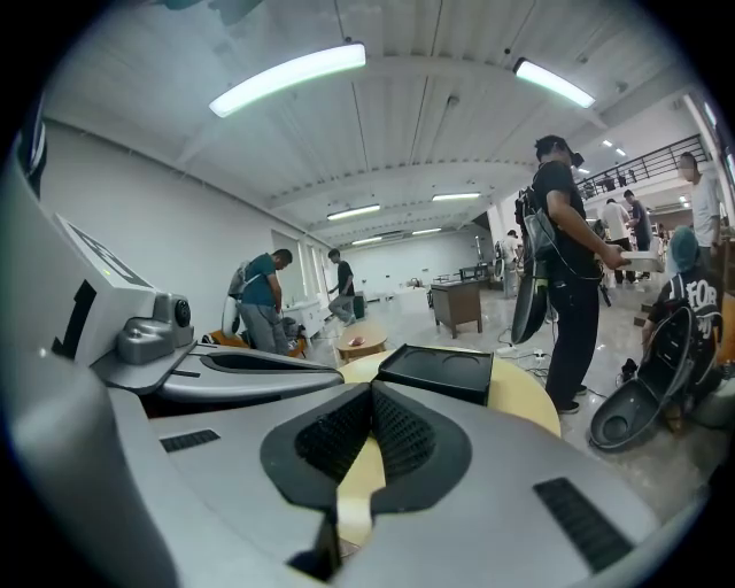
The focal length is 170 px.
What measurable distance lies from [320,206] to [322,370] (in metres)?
4.173

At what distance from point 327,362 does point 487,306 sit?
332.9 cm

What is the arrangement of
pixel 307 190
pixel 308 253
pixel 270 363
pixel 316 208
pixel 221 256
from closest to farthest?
pixel 270 363 → pixel 221 256 → pixel 307 190 → pixel 316 208 → pixel 308 253

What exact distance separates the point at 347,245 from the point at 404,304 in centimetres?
259.6

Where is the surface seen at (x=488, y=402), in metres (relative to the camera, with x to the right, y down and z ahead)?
(0.269, 0.242, 0.316)

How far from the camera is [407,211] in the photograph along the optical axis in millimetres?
4386

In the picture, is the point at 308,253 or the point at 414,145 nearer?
the point at 414,145

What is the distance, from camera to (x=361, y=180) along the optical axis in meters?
2.746

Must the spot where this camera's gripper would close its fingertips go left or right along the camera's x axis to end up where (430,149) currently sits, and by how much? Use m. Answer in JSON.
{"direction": "right", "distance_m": 0.959}

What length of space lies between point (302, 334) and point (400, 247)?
3.767 metres

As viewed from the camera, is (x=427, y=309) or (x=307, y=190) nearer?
(x=307, y=190)

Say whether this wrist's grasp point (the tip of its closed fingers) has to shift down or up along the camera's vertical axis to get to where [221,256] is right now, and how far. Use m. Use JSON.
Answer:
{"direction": "up", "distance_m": 0.624}

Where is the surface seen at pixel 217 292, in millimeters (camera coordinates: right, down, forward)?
(-2090, -59, 1918)

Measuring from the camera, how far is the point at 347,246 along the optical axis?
5.287 m

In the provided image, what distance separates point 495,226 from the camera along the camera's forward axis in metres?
4.216

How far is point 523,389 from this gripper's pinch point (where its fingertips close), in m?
0.454

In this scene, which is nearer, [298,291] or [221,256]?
[221,256]

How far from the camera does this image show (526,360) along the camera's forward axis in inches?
51.22

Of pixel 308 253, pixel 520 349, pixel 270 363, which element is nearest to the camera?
pixel 270 363

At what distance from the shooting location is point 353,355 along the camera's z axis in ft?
5.158

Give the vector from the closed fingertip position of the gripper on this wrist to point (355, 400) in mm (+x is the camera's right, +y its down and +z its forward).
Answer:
(-2, 5, -19)

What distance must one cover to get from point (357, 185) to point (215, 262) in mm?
2604

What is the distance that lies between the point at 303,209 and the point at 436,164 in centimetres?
288.8

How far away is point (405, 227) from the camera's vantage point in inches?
198.21

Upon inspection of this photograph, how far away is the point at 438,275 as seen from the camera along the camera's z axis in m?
5.086

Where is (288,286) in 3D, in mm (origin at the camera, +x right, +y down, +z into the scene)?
(-1846, -225, 3684)

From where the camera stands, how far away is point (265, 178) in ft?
7.275
